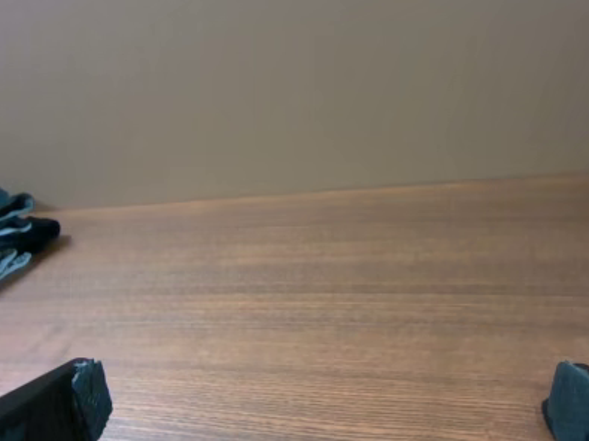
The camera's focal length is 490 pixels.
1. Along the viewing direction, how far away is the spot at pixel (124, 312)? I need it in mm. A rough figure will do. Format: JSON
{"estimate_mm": 490}
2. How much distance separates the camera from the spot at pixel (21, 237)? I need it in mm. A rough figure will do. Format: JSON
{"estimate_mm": 637}
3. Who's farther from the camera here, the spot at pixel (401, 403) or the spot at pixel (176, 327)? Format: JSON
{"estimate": "spot at pixel (176, 327)"}
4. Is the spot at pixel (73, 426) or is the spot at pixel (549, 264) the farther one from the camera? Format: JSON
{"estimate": "spot at pixel (549, 264)"}
